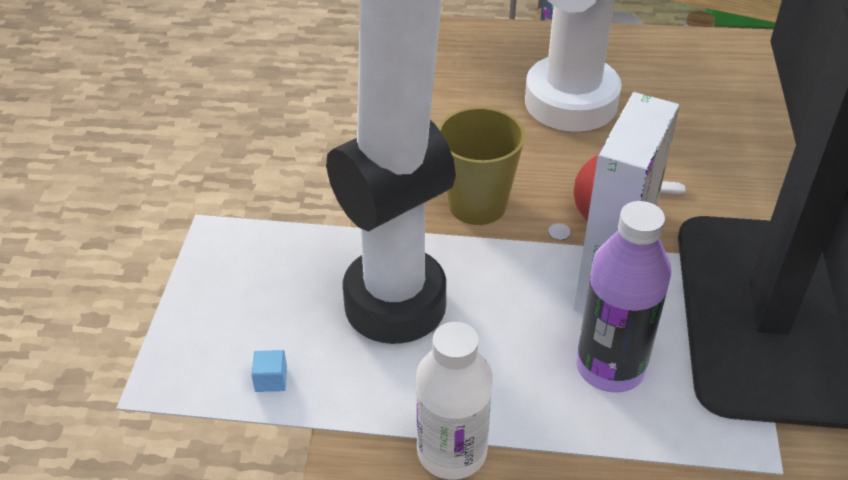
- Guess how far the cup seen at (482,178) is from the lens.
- Its depth is about 86.1 cm.
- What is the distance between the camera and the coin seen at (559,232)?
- The camera is 90.4 cm from the coin seen at (559,232).
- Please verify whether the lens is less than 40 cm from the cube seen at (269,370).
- no
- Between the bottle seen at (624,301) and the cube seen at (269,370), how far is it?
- Approximately 27.5 cm.
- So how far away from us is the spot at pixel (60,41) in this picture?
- Somewhere near 223.0 cm.
